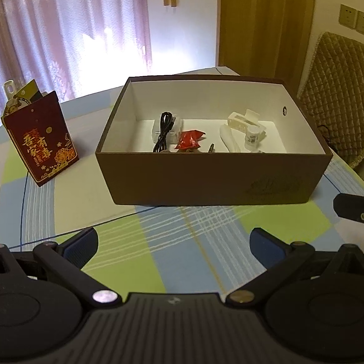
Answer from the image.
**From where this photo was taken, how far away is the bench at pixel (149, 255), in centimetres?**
32.8 cm

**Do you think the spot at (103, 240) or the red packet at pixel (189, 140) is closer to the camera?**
the spot at (103, 240)

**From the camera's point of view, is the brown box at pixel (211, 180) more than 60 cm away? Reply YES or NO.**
NO

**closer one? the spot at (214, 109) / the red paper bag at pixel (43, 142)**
the red paper bag at pixel (43, 142)

